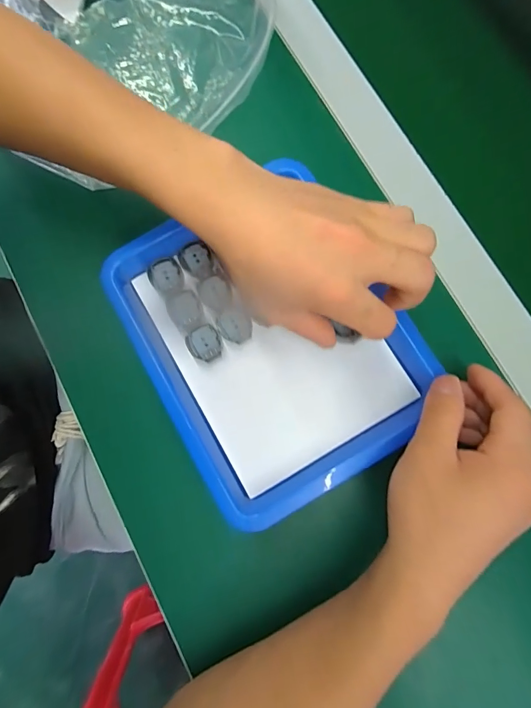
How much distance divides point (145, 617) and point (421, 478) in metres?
0.848

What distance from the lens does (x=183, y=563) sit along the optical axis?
283 mm

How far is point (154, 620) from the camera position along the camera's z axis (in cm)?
81.5

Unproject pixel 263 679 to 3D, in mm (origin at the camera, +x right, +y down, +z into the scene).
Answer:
(-2, 180, 224)

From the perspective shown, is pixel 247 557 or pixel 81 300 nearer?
pixel 247 557

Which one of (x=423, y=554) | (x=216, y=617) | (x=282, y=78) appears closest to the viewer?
(x=423, y=554)

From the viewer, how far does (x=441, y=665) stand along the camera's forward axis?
31.6 cm

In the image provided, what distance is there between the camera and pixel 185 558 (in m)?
0.285

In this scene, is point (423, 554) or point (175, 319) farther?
point (175, 319)

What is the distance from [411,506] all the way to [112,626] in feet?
3.324

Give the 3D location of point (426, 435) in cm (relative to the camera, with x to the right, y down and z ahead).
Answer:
(9.5, 4.7, 23.2)

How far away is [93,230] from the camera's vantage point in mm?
325

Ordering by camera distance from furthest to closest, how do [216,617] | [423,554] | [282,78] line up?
[282,78] → [216,617] → [423,554]

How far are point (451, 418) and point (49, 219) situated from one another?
0.345 meters

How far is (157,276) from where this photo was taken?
27.8 cm

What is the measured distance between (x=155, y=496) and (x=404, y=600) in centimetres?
19.3

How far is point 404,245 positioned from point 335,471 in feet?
0.492

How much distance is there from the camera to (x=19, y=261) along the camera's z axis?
307 millimetres

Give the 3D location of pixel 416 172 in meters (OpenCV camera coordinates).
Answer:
(0.120, -0.146, 0.296)

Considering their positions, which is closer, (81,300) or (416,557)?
(416,557)

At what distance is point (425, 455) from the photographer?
227 mm

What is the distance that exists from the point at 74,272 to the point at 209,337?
155 mm

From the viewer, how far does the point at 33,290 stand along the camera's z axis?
1.030 ft
